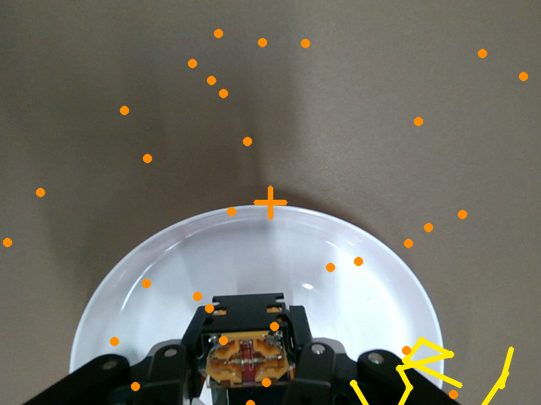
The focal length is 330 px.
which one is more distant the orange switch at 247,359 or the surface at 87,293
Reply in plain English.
Of the orange switch at 247,359 and the surface at 87,293, the camera is farther from the surface at 87,293.

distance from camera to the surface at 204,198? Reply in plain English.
Along the camera's viewing axis, the surface at 204,198 is 0.161 m out.

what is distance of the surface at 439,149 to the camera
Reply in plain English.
The surface at 439,149 is at a depth of 0.163 m.

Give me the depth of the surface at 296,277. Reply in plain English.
The surface at 296,277 is at a depth of 0.166 m.

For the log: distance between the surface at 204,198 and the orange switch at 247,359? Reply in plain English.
The distance from the surface at 204,198 to the orange switch at 247,359 is 0.077 m.

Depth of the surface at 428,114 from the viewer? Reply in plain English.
The range from the camera to the surface at 428,114 is 0.159 m.

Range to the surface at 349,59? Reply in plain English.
Seen from the camera, the surface at 349,59 lies at a depth of 0.152 m.

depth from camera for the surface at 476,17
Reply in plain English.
The surface at 476,17 is at a depth of 0.151 m.

